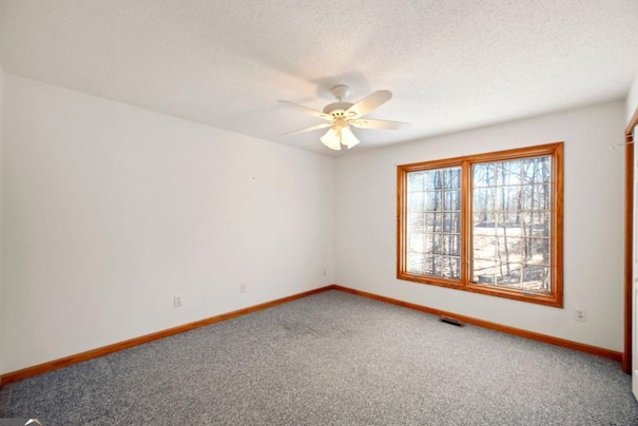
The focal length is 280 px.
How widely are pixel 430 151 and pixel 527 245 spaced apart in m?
1.63

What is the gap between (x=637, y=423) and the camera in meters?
1.77

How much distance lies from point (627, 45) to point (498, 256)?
2279 mm

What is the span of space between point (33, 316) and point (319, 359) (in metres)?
2.40

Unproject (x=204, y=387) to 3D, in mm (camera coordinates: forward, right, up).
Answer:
(2126, -883, -1339)

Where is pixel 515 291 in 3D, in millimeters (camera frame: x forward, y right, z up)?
(3226, 2239, -898)

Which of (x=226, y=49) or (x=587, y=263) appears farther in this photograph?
(x=587, y=263)

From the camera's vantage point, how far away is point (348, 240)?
487cm

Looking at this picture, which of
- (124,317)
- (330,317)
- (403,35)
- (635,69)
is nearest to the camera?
(403,35)

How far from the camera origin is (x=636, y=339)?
219 cm

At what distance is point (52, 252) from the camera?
2.33m

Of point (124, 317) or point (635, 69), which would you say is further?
point (124, 317)

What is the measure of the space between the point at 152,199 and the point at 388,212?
10.4 feet

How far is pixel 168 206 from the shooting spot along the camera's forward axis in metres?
3.05

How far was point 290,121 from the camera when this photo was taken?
3.25 metres

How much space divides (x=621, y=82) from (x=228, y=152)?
383 centimetres

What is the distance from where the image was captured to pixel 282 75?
2.15 meters

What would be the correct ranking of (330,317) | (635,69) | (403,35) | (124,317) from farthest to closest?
(330,317)
(124,317)
(635,69)
(403,35)

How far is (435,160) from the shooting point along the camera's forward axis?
3.86 meters

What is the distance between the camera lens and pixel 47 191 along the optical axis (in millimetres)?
2319

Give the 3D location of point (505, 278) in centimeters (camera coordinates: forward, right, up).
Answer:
(337, 222, -79)

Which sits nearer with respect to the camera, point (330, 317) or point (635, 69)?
point (635, 69)

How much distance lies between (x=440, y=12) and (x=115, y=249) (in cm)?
320
